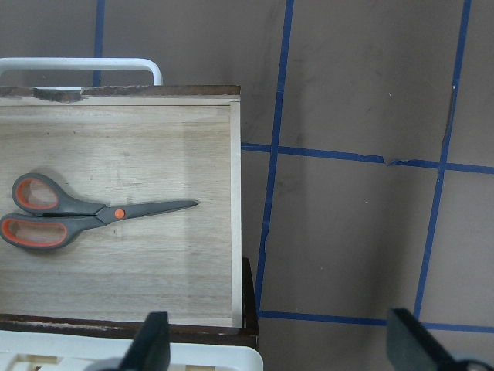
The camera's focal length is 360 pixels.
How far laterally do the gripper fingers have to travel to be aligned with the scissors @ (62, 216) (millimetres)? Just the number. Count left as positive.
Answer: 206
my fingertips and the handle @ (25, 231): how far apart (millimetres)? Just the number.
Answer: 326
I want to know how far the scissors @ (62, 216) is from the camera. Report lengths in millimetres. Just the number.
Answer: 371
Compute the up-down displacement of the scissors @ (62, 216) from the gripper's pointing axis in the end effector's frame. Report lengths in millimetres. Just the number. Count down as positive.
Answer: -7
